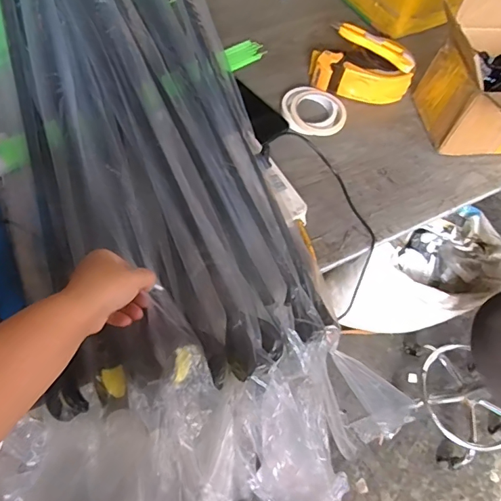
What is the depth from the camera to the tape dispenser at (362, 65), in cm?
79.3
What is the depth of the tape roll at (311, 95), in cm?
75.6
